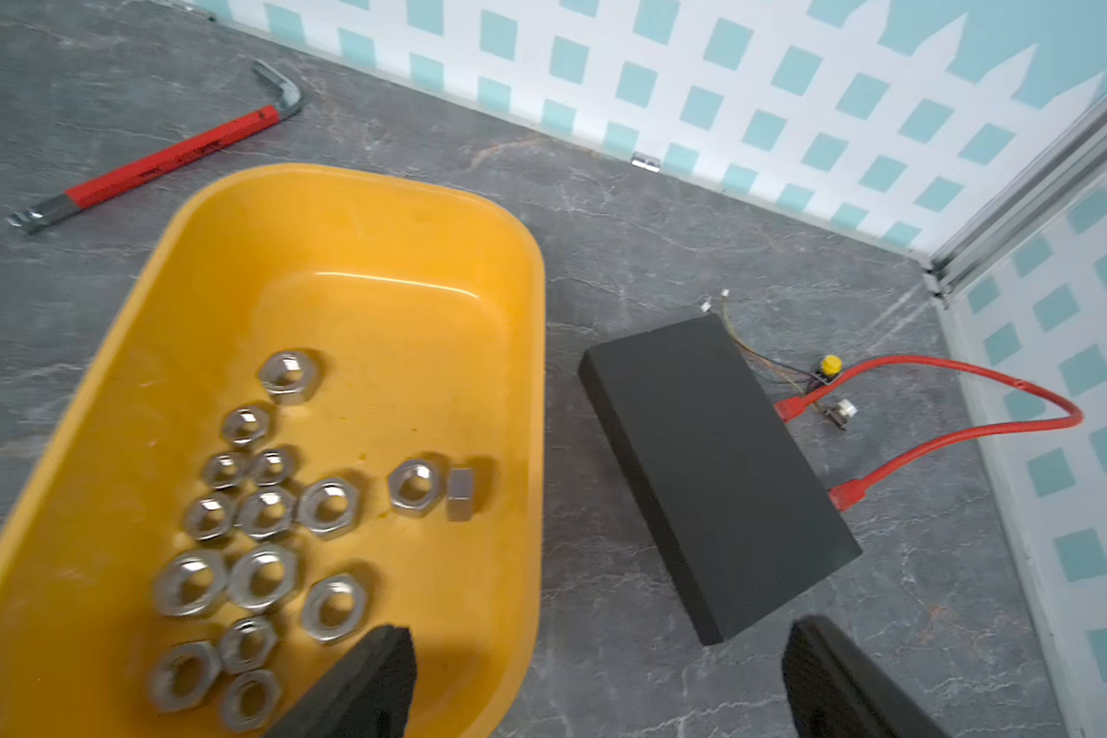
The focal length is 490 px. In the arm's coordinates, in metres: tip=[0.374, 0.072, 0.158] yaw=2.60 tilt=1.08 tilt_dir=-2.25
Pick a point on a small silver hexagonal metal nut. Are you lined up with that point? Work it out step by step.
Small silver hexagonal metal nut: at (414, 483)
Going straight down, the gripper lands at: (517, 710)
Offset right in the image ≈ -0.062 m
Offset up in the image ≈ 0.090 m
Image right, in the arm's axes = (cos(yaw), sin(yaw)) = (cos(2.60), sin(2.60)) = (-0.857, 0.516)
Image up, in the arm's axes = (-sin(yaw), cos(yaw)) = (-0.516, -0.857)
Move = offset right × image right + offset up × image up = -0.062 × (-0.857, 0.516) + 0.090 × (-0.516, -0.857) = (0.007, -0.109) m
Target = tip + move = (0.374, 0.072) + (0.007, -0.109) = (0.381, -0.037) m
Distance to move = √(0.007² + (-0.109)²) = 0.109 m
Lined up (within 0.02 m)? 0.109 ≥ 0.02, so no
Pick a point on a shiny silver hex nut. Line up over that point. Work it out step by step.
Shiny silver hex nut: at (192, 661)
Going straight down, the gripper lands at: (517, 710)
Offset right in the image ≈ -0.130 m
Offset up in the image ≈ 0.012 m
Image right, in the arm's axes = (cos(yaw), sin(yaw)) = (cos(2.60), sin(2.60)) = (-0.857, 0.516)
Image up, in the arm's axes = (-sin(yaw), cos(yaw)) = (-0.516, -0.857)
Move = offset right × image right + offset up × image up = -0.130 × (-0.857, 0.516) + 0.012 × (-0.516, -0.857) = (0.105, -0.077) m
Target = tip + move = (0.374, 0.072) + (0.105, -0.077) = (0.479, -0.005) m
Distance to move = √(0.105² + (-0.077)²) = 0.130 m
Lined up already (within 0.02 m)? 0.130 ≥ 0.02, so no
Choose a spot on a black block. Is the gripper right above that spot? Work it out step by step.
Black block: at (747, 529)
Going straight down, the gripper lands at: (517, 710)
Offset right in the image ≈ 0.111 m
Offset up in the image ≈ 0.078 m
Image right, in the arm's axes = (cos(yaw), sin(yaw)) = (cos(2.60), sin(2.60)) = (-0.857, 0.516)
Image up, in the arm's axes = (-sin(yaw), cos(yaw)) = (-0.516, -0.857)
Move = offset right × image right + offset up × image up = 0.111 × (-0.857, 0.516) + 0.078 × (-0.516, -0.857) = (-0.135, -0.010) m
Target = tip + move = (0.374, 0.072) + (-0.135, -0.010) = (0.239, 0.062) m
Distance to move = √((-0.135)² + (-0.010)²) = 0.135 m
Lined up (within 0.02 m)? 0.135 ≥ 0.02, so no
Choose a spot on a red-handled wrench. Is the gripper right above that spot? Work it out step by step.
Red-handled wrench: at (95, 190)
Going straight down, the gripper lands at: (517, 710)
Offset right in the image ≈ -0.266 m
Offset up in the image ≈ 0.229 m
Image right, in the arm's axes = (cos(yaw), sin(yaw)) = (cos(2.60), sin(2.60)) = (-0.857, 0.516)
Image up, in the arm's axes = (-sin(yaw), cos(yaw)) = (-0.516, -0.857)
Move = offset right × image right + offset up × image up = -0.266 × (-0.857, 0.516) + 0.229 × (-0.516, -0.857) = (0.110, -0.334) m
Target = tip + move = (0.374, 0.072) + (0.110, -0.334) = (0.484, -0.262) m
Distance to move = √(0.110² + (-0.334)²) = 0.352 m
Lined up (within 0.02 m)? 0.352 ≥ 0.02, so no
